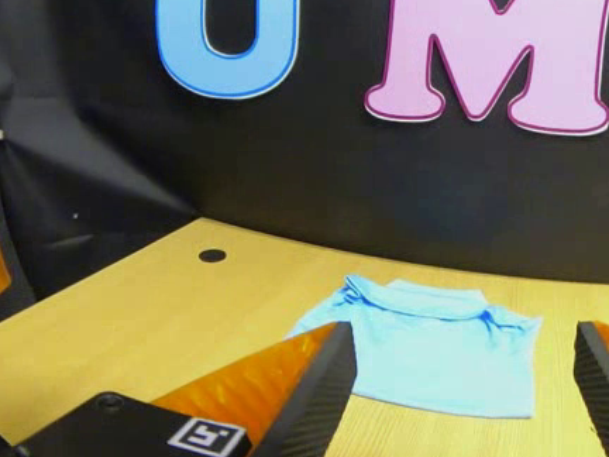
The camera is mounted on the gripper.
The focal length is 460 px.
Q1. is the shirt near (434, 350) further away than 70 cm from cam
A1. no

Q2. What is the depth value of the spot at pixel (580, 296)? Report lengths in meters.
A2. about 0.648 m

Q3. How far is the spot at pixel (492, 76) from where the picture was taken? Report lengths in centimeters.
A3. about 54.0 cm

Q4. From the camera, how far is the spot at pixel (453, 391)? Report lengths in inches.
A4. about 19.8 in

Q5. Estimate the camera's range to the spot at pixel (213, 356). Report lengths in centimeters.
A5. about 59.2 cm

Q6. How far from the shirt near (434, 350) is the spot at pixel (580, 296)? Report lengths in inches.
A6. about 11.2 in

